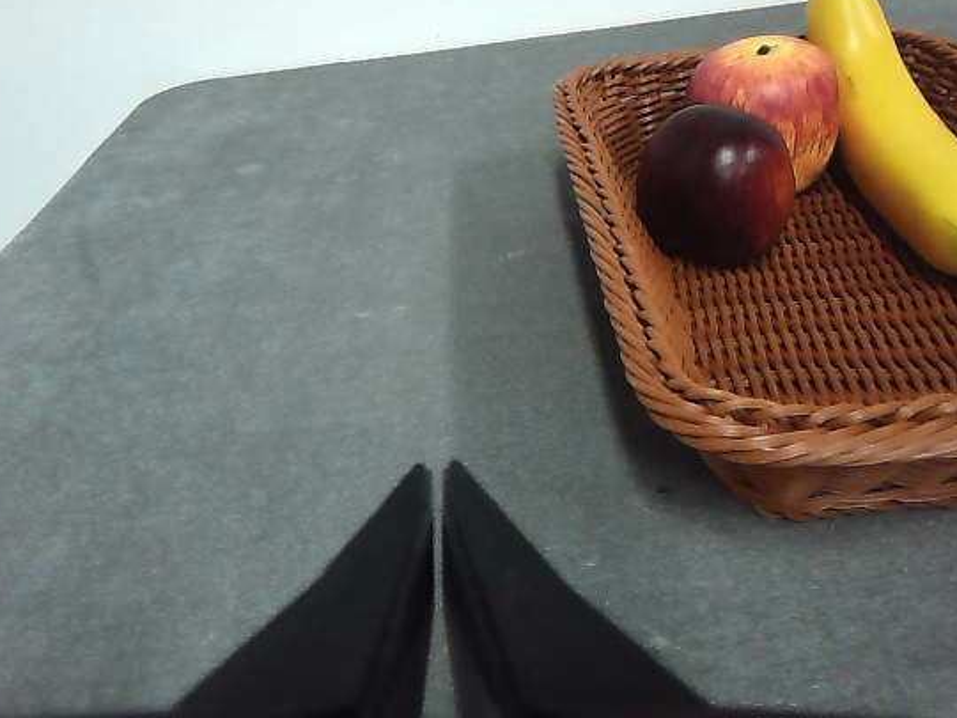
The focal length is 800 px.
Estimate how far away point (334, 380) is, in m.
0.34
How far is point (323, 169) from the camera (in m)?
0.53
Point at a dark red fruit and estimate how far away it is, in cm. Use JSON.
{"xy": [718, 185], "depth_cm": 32.0}
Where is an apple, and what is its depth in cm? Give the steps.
Location: (771, 87)
Endpoints: (724, 45), (835, 142)
Size in the image = √((835 - 724)² + (142 - 45)²) = 147 px
Actual size ≈ 6.7 cm
Distance = focal length · actual size / size in the image = 800 · 6.7 / 147 = 36.5 cm
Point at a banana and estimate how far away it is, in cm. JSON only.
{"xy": [886, 116], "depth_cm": 35.5}
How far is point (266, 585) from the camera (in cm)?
25.8
